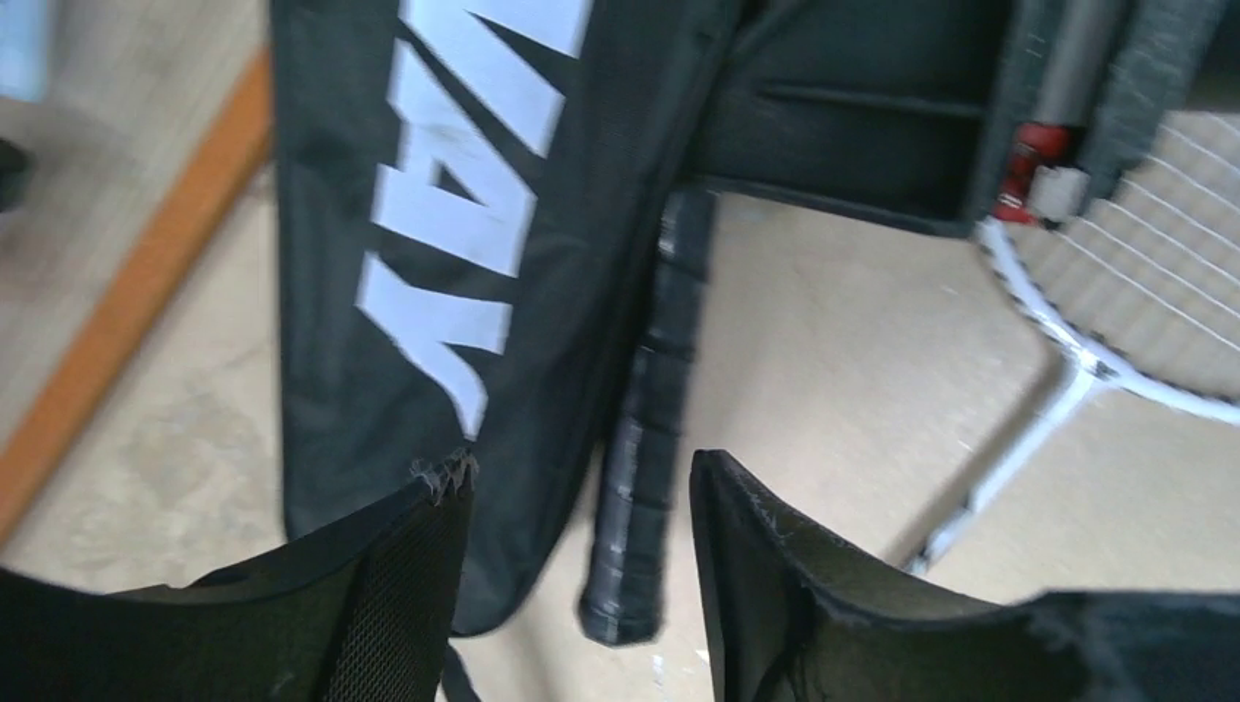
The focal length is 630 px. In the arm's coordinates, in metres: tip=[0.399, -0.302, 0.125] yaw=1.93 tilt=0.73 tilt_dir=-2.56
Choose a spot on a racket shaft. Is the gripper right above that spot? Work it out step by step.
Racket shaft: at (622, 598)
Spot straight below the gripper: (630, 424)
Gap right in the picture: about -0.003 m
Gap up in the picture: about -0.060 m
Picture right, in the arm's axes = (cos(yaw), sin(yaw)) = (cos(1.93), sin(1.93)) = (-0.352, 0.936)
Picture up, in the arm's axes = (-sin(yaw), cos(yaw)) = (-0.936, -0.352)
Move = gap right * picture right + gap up * picture up = -0.003 * (-0.352, 0.936) + (-0.060) * (-0.936, -0.352) = (0.057, 0.018) m
Target = tip + move = (0.399, -0.302) + (0.057, 0.018) = (0.456, -0.284) m
Length of the move = sqrt(0.057^2 + 0.018^2) = 0.060 m
Lined up (within 0.02 m)? 0.060 >= 0.02, so no
